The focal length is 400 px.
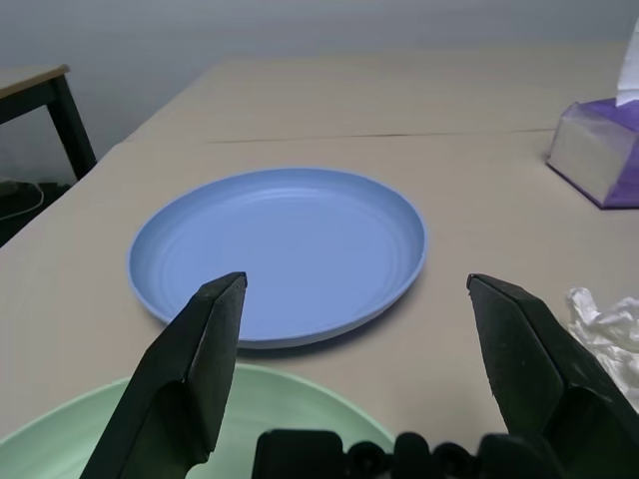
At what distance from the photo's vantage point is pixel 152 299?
21.9 cm

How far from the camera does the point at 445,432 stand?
0.543 ft

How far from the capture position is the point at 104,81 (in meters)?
1.40

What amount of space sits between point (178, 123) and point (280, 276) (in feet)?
1.32

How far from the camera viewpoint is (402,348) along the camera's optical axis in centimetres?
20.4

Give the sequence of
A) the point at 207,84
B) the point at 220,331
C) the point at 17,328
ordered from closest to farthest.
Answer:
the point at 220,331
the point at 17,328
the point at 207,84

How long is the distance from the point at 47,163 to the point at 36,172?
0.283 ft

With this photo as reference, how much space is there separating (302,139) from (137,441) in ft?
1.44

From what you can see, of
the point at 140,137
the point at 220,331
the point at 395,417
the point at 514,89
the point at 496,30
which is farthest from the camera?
the point at 496,30

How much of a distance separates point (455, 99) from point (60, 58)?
4.690 feet

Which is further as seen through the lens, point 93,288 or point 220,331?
point 93,288

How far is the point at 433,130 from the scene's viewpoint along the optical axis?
477 millimetres

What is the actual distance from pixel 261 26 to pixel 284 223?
3.785ft

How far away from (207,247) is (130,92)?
141.3 cm

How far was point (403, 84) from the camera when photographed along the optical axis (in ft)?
2.22

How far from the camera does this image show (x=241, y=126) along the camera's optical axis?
1.727ft

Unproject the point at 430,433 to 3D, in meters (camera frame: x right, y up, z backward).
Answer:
(0.048, -0.081, -0.165)

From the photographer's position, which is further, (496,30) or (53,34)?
(53,34)

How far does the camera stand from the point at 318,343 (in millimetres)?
209

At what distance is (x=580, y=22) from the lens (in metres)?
1.12

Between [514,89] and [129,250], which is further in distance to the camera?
[514,89]

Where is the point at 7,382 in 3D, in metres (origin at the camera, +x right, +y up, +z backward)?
(-0.158, -0.070, -0.196)

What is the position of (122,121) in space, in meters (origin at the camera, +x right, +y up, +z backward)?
(-0.753, 0.471, -1.487)
